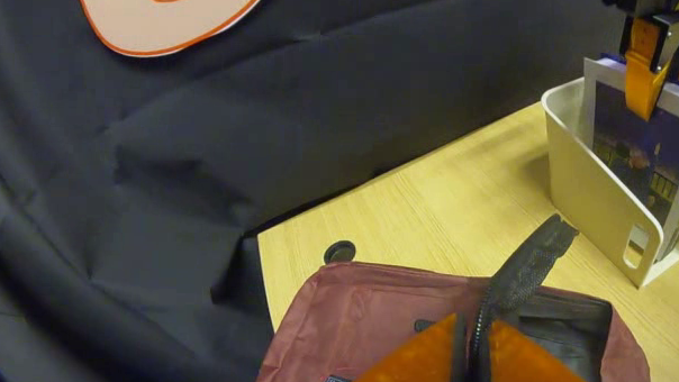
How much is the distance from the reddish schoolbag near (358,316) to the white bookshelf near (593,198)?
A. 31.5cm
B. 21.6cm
A
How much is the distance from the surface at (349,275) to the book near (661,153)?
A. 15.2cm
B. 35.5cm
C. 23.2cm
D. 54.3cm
B
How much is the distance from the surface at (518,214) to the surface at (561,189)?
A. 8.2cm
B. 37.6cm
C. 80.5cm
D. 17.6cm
A
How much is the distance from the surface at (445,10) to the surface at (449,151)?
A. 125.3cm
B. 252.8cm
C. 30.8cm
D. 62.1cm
C
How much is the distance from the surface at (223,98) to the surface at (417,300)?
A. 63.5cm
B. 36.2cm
B
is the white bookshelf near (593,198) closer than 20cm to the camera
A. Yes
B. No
B
